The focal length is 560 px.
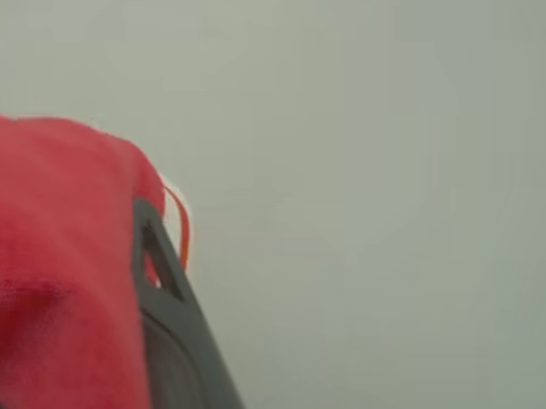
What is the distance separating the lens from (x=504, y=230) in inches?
18.90

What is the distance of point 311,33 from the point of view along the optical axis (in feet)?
1.586

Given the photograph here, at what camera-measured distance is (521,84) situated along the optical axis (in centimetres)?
45.6

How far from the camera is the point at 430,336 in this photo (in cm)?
51.2

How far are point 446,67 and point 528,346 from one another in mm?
226

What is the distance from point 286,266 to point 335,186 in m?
0.086

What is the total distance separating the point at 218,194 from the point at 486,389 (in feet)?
0.896

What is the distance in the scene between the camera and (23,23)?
1.818 ft

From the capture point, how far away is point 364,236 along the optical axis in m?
0.508

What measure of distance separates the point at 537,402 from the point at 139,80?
0.433 meters

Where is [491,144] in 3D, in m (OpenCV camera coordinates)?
(0.158, -0.045, 0.469)

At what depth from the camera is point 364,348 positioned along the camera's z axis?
0.529m

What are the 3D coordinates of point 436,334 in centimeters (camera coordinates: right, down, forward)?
(13.0, 10.8, 51.0)

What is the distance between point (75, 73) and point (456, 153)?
0.356m

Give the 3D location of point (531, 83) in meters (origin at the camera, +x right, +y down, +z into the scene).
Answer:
(0.179, -0.086, 0.454)

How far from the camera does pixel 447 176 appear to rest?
482mm

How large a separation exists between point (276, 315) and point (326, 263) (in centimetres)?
7.1

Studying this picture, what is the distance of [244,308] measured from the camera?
1.813ft
